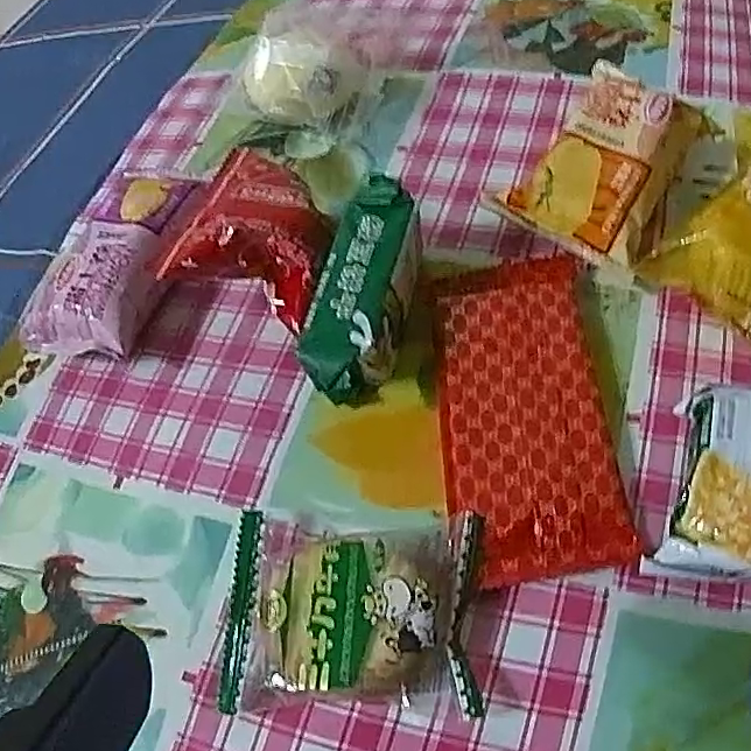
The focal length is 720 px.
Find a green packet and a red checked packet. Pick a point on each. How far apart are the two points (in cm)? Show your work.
Green packet: at (365, 292), depth: about 22.9 cm
Red checked packet: at (526, 443), depth: about 23.1 cm
Difference across the image: about 7.2 cm
Depth difference = 23.1 - 22.9 = 0.2 cm
Distance = sqrt(difference across the image^2 + depth difference^2) = sqrt(7.2^2 + 0.2^2) = 7.2 cm
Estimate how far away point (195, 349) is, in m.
0.28
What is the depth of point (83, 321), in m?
0.26
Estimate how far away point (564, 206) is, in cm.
25.8
